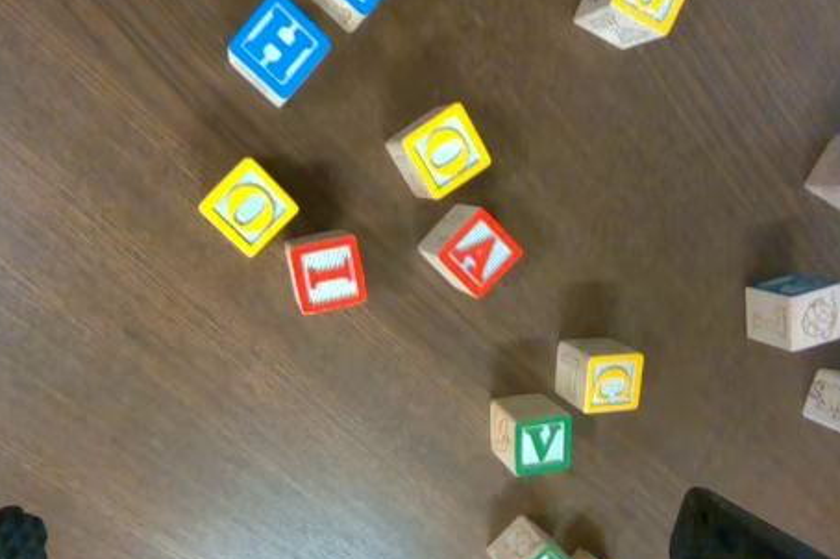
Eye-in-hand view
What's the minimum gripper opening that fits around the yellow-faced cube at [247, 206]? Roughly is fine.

The yellow-faced cube at [247, 206] has a width of 3 cm.

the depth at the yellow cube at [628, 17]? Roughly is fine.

The distance from the camera to the yellow cube at [628, 17] is 26 cm.

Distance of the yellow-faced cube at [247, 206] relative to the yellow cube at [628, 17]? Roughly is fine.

Measured point to point, the yellow cube at [628, 17] and the yellow-faced cube at [247, 206] are 18 cm apart.

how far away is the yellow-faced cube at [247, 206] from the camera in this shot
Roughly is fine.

The camera's distance to the yellow-faced cube at [247, 206] comes out to 25 cm.

